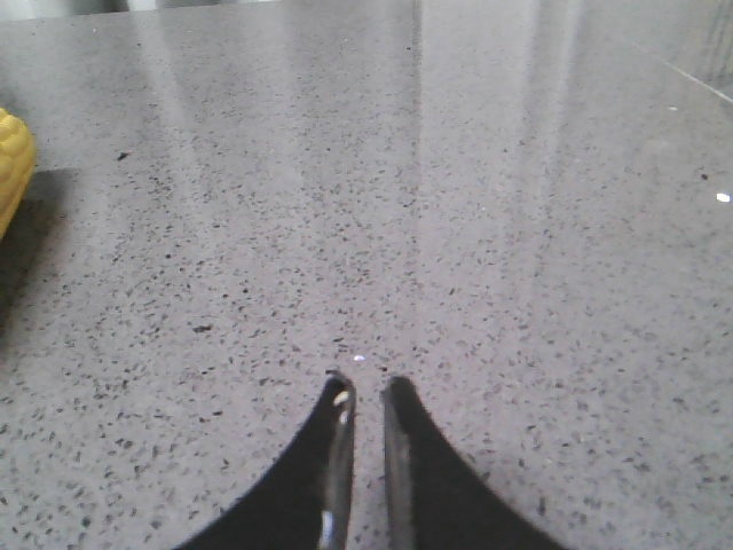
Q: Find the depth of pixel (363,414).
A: About 16.3cm
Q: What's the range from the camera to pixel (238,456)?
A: About 15.3cm
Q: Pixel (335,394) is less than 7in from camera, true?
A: Yes
